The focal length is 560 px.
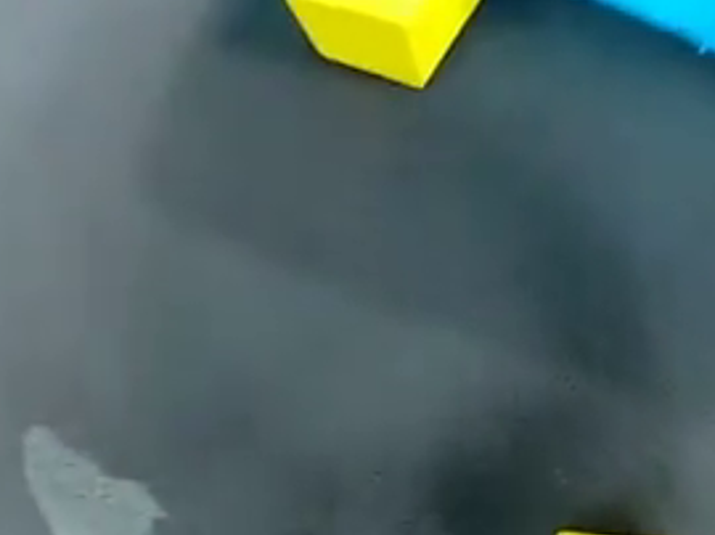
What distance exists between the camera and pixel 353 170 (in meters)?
0.131

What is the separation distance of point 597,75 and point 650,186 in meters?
0.031

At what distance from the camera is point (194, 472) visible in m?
0.132

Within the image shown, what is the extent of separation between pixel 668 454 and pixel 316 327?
8.5 cm

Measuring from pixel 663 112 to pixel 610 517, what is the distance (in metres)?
0.096

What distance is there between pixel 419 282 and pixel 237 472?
63 mm

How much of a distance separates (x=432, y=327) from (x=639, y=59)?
8.1 cm

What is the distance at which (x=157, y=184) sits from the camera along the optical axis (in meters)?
0.146

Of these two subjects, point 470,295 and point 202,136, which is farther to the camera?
point 202,136

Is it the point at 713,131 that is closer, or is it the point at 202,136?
the point at 713,131

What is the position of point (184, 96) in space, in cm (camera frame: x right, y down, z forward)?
(-5.2, -4.8, 14.9)

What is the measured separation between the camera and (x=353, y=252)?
0.128 m

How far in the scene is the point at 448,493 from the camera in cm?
11.5

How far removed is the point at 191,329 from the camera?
0.137 m

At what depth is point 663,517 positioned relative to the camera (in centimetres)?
10.1

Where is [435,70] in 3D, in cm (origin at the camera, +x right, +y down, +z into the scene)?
(1.6, -4.8, 13.0)

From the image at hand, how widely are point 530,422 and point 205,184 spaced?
10.0 cm

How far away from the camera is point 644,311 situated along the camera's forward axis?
4.29 inches

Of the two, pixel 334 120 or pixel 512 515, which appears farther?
pixel 334 120

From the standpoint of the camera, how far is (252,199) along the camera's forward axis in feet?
0.450

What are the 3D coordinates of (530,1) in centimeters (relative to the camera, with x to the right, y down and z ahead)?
(3.7, -6.9, 12.7)
